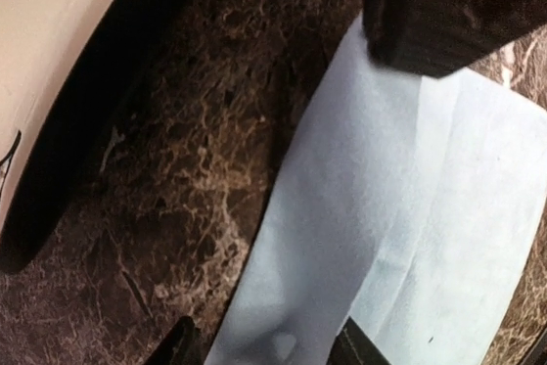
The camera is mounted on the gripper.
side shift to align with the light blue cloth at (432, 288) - 5.5 cm to the right
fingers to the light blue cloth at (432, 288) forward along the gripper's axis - 0.6 cm
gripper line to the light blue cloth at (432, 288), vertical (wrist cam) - 0.8 cm up
